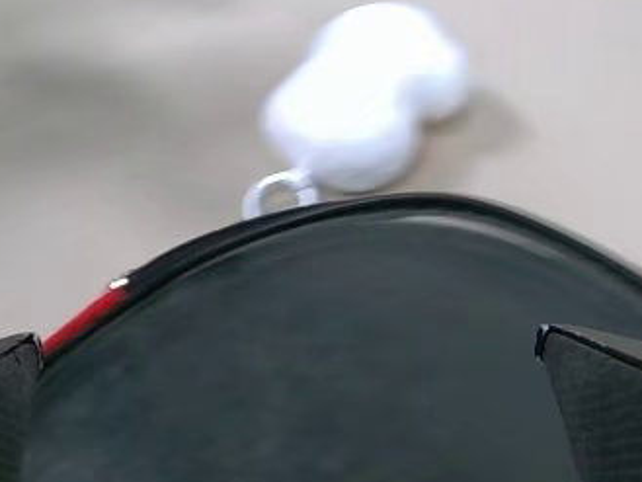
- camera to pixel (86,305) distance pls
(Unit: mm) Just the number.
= 237
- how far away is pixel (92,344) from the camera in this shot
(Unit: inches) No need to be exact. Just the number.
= 8
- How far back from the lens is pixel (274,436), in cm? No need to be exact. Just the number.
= 19
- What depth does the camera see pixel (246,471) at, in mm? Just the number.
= 181
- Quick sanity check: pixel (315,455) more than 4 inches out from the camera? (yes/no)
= Yes
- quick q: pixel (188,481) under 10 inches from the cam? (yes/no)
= Yes
